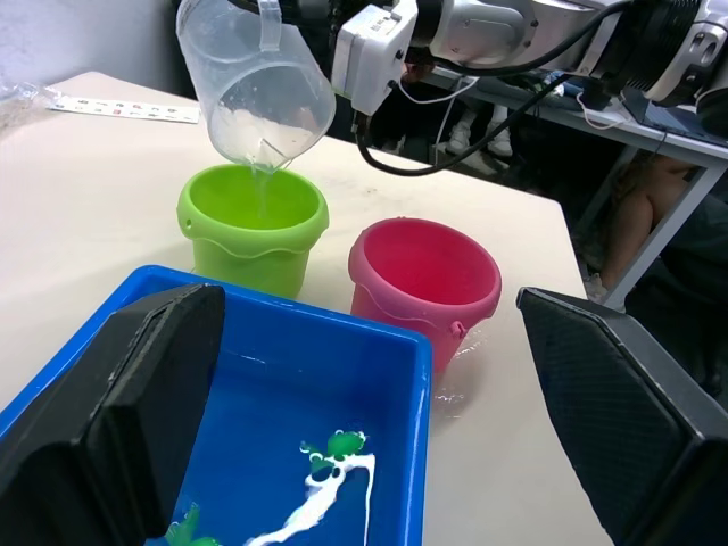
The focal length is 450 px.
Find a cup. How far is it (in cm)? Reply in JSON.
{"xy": [281, 215], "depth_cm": 38.3}
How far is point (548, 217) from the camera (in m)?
0.644
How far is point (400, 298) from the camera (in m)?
0.294
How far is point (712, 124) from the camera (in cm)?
30.6
